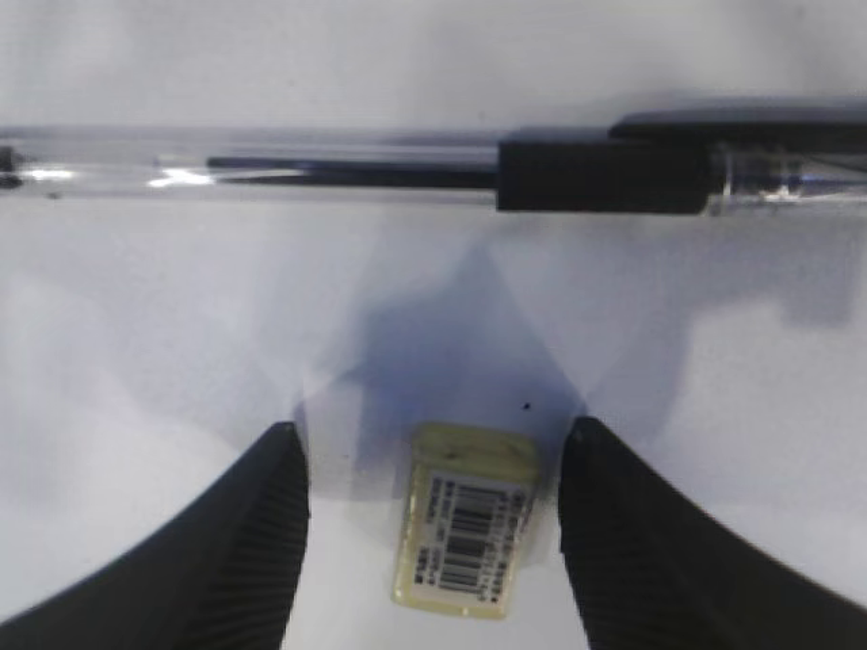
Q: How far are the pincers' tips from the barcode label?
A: 0.6 inches
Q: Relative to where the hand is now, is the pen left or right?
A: Right
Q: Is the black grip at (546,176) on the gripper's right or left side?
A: Right
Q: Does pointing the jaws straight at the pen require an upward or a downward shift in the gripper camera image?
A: Up
